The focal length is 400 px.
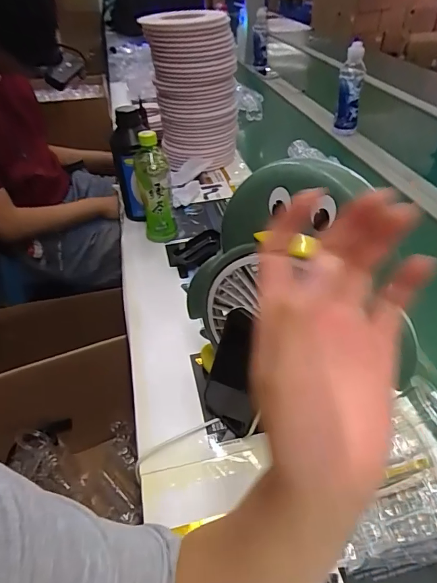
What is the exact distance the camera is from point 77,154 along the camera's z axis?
1.348m

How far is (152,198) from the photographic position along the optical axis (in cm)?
72.4

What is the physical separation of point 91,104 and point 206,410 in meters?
1.228

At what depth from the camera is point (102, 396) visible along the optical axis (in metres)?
0.838

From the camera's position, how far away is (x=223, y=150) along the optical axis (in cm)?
102.3

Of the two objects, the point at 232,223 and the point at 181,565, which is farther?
the point at 232,223

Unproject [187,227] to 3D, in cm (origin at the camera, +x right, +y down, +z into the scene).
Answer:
(-6.6, -13.6, 85.3)

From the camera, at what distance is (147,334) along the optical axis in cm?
69.2

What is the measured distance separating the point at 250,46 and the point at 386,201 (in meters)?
2.119

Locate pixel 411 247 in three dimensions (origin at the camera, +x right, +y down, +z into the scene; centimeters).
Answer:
(34.9, -8.0, 72.7)

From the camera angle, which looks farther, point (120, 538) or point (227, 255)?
point (227, 255)

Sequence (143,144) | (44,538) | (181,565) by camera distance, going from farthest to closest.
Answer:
(143,144) > (181,565) > (44,538)

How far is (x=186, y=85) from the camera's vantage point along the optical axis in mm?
934

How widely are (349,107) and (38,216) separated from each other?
0.915 metres

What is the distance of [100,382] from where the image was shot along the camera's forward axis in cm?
82.4

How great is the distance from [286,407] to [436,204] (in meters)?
0.896

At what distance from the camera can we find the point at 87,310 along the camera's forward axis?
126.1 cm

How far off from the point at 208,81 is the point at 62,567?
95.2cm

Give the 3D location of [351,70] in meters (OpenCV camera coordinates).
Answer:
(0.355, -0.589, 1.074)

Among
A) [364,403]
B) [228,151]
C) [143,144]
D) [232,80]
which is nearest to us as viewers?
[364,403]

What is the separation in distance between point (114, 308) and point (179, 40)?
75.0cm

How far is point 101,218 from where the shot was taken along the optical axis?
3.677ft

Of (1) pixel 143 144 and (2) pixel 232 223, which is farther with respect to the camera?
(1) pixel 143 144
